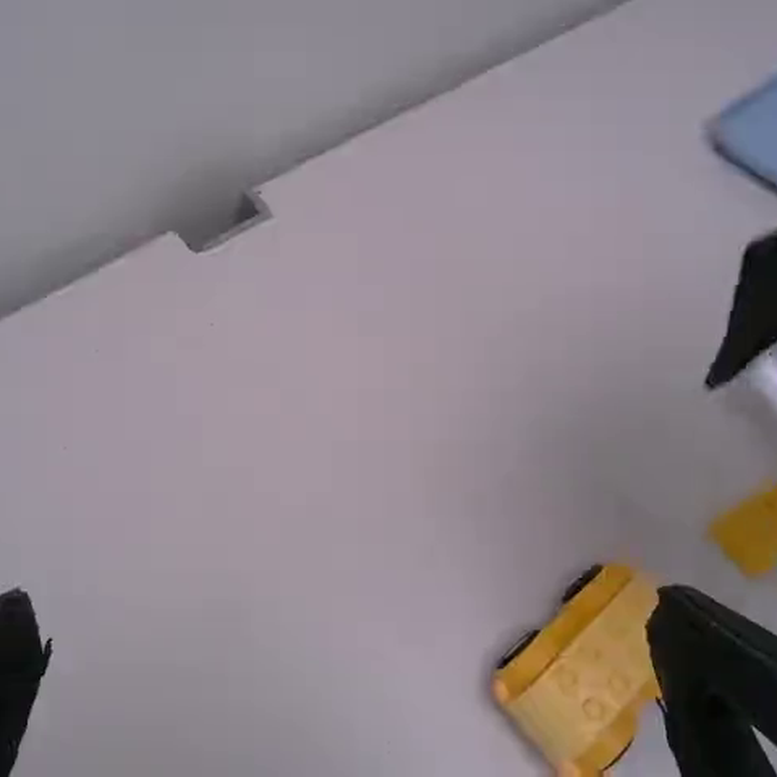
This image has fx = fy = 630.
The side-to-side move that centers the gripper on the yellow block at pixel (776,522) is 23.8 cm right.
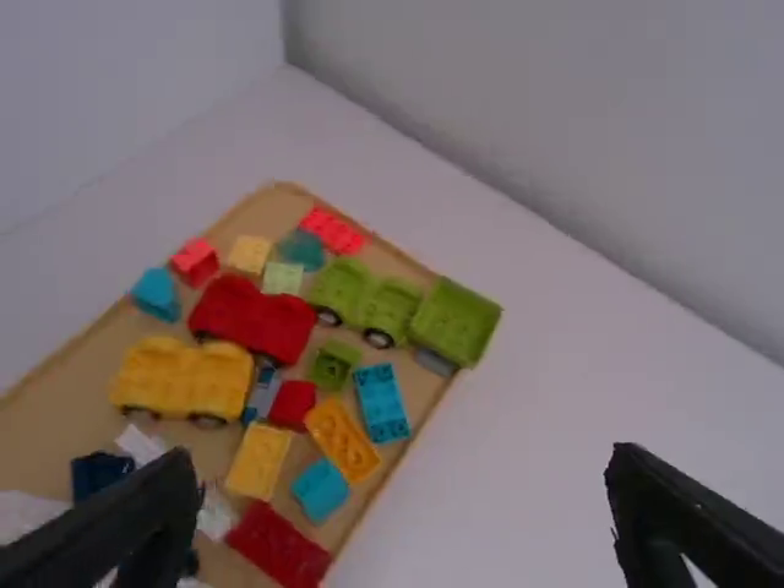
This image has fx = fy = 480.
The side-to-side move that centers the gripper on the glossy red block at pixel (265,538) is 9.2 cm left.
